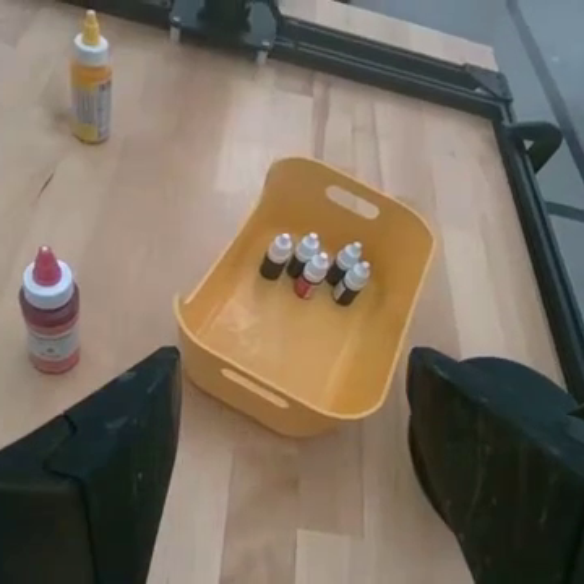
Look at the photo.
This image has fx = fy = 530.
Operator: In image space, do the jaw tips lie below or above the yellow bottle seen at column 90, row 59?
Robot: below
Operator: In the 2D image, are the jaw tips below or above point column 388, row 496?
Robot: above
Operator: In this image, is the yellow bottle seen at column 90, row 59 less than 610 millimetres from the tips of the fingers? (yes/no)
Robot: yes
